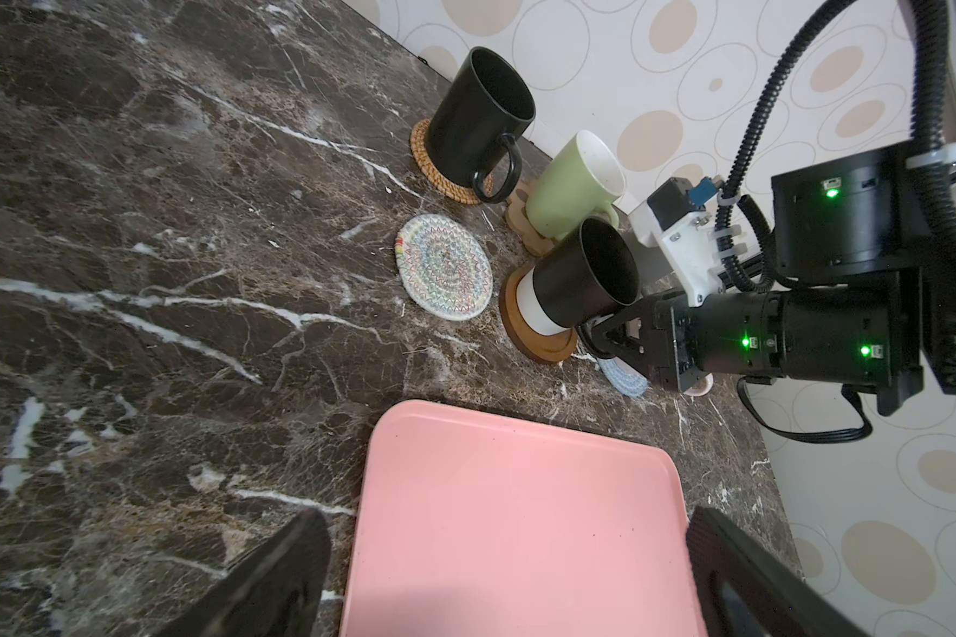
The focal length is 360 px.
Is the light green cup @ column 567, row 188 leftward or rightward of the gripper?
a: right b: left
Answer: a
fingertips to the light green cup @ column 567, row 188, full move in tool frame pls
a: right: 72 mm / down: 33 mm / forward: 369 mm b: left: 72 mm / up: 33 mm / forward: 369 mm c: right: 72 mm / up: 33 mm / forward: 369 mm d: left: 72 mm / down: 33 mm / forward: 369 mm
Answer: c
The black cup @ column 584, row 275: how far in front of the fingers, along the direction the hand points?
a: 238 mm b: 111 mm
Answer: a
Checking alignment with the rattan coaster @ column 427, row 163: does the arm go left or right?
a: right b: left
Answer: b
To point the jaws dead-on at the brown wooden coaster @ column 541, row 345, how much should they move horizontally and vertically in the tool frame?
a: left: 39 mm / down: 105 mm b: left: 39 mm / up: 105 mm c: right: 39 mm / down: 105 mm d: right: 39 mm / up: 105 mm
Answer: c
